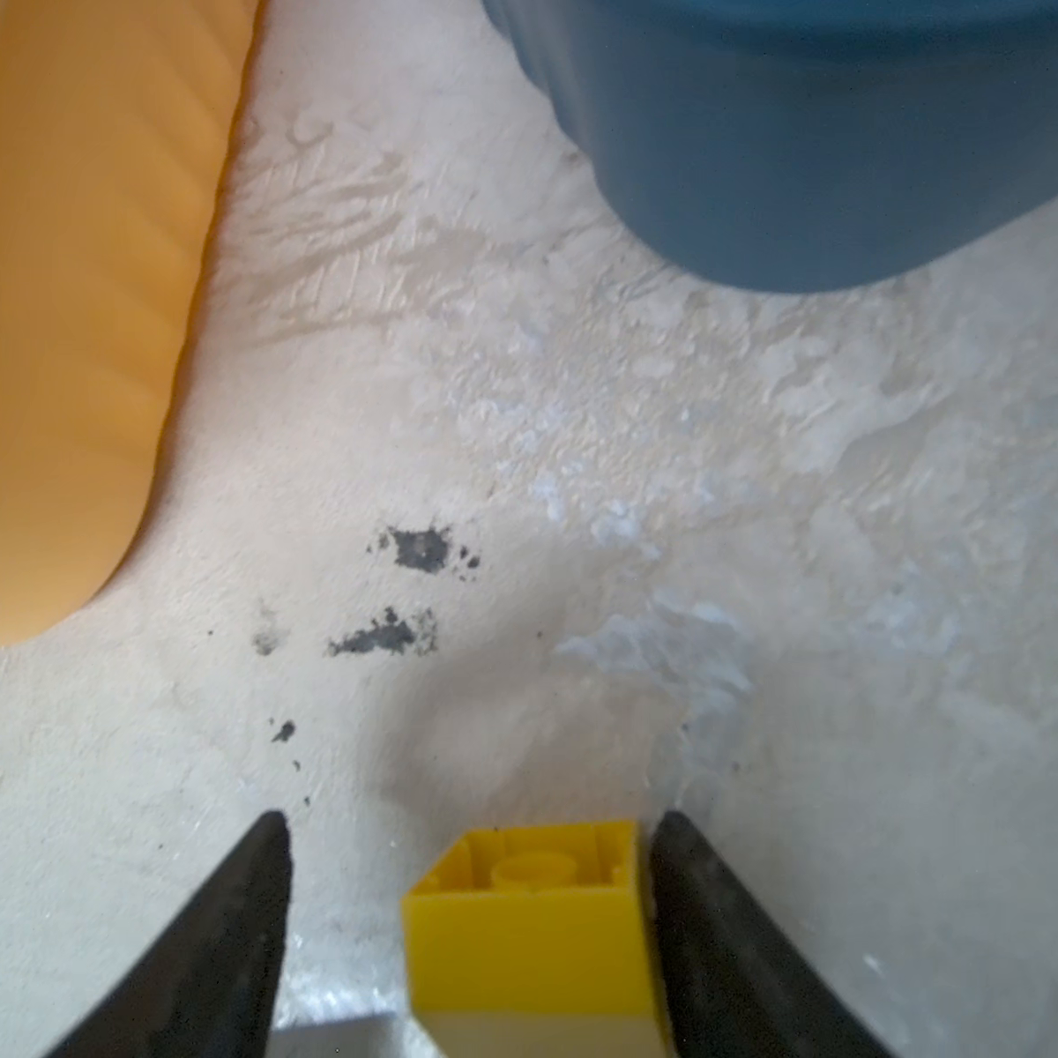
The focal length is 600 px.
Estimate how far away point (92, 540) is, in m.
0.121
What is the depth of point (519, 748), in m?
0.110
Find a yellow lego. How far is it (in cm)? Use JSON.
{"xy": [531, 957], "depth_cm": 7.6}
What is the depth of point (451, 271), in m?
0.130
